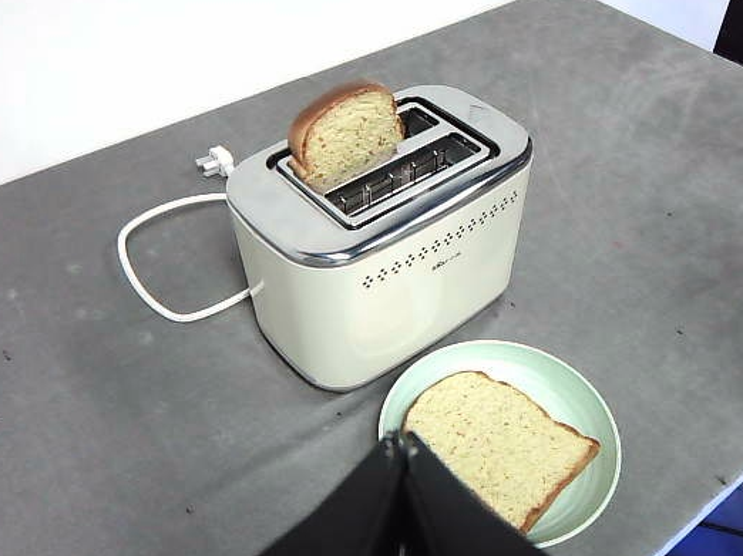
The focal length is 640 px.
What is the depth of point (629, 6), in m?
1.366
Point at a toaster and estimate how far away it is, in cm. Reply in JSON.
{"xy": [366, 270], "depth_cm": 47.4}
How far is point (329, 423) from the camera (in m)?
0.574
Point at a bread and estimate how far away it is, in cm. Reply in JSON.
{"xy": [493, 435], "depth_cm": 54.6}
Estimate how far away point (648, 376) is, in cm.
60.4
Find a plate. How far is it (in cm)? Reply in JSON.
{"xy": [530, 370], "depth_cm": 59.2}
